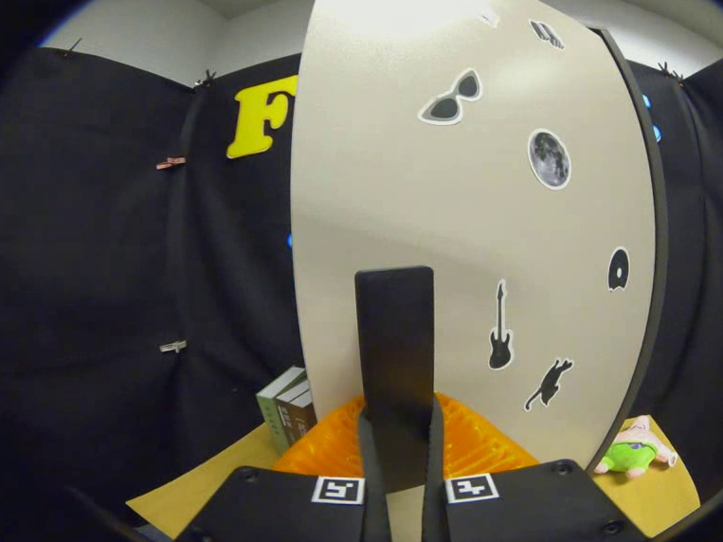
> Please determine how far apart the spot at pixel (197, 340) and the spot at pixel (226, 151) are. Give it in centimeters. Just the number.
74
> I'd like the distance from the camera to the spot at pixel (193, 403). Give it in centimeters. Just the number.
90
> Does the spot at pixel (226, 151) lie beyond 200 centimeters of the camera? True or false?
false
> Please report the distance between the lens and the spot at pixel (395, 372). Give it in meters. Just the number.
0.12
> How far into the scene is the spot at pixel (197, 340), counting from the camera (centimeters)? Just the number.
96
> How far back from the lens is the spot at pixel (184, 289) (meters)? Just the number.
0.95
